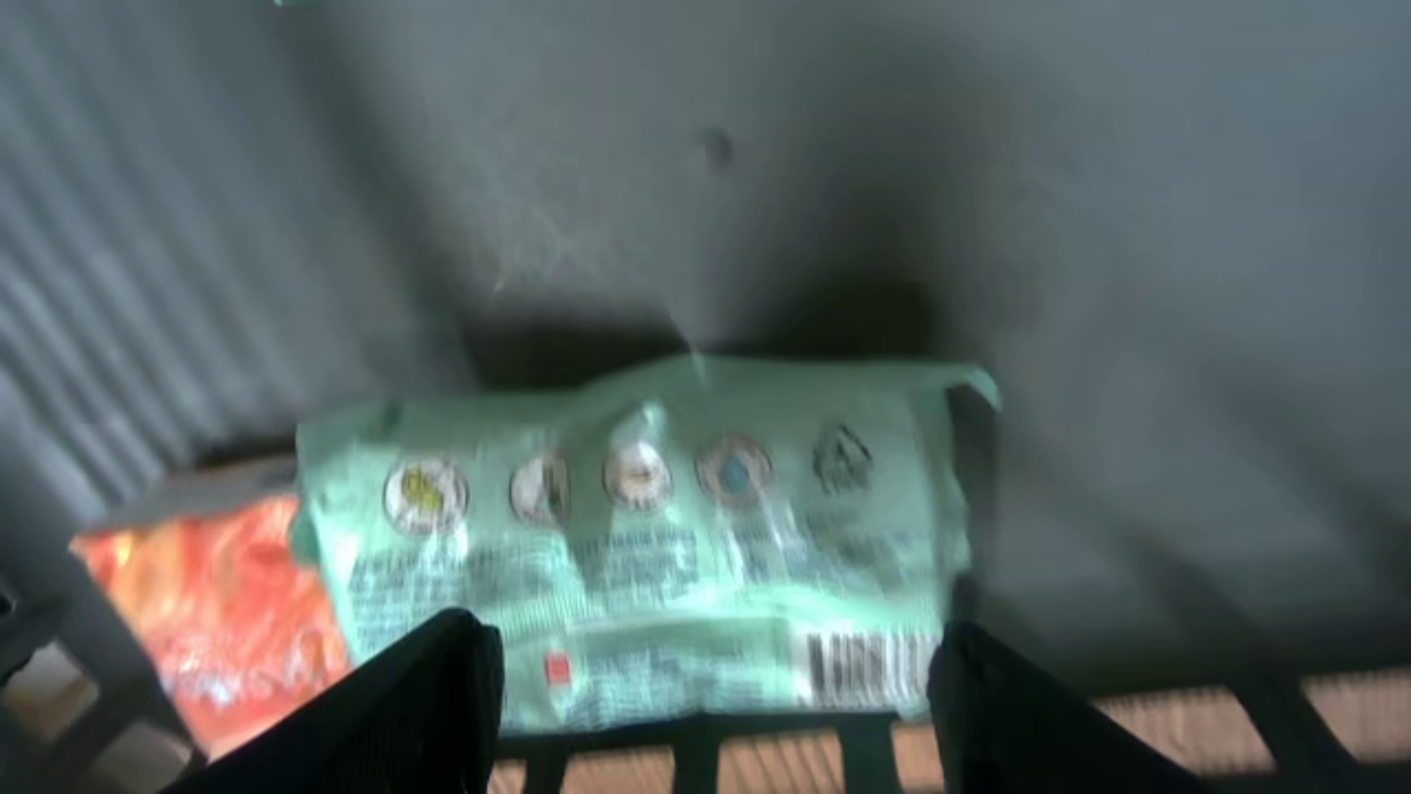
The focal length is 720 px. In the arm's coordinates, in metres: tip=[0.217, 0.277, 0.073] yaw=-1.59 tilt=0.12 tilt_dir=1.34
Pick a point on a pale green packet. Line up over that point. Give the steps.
Pale green packet: pixel (693, 517)
Spot straight below the gripper: (721, 539)
Error right in the picture: about -0.005 m
Error up in the picture: about 0.004 m
Picture right, in the arm's axes = (cos(yaw), sin(yaw)) = (cos(-1.59), sin(-1.59)) = (-0.019, -1.000)
Picture up, in the arm's axes = (-sin(yaw), cos(yaw)) = (1.000, -0.019)
Move = error right * picture right + error up * picture up = -0.005 * (-0.019, -1.000) + 0.004 * (1.000, -0.019) = (0.004, 0.005) m
New position = tip + move = (0.217, 0.277) + (0.004, 0.005) = (0.221, 0.282) m
Distance to move = sqrt(0.004^2 + 0.005^2) = 0.006 m
Lined up before moving (within 0.02 m)? 0.006 < 0.02, so yes
